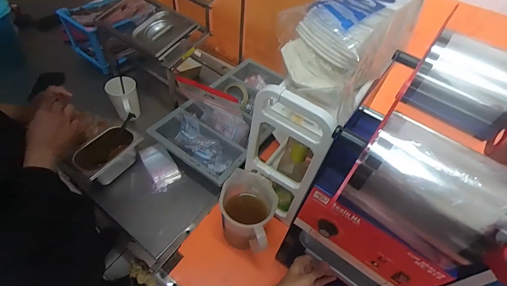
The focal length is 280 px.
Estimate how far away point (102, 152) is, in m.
0.732
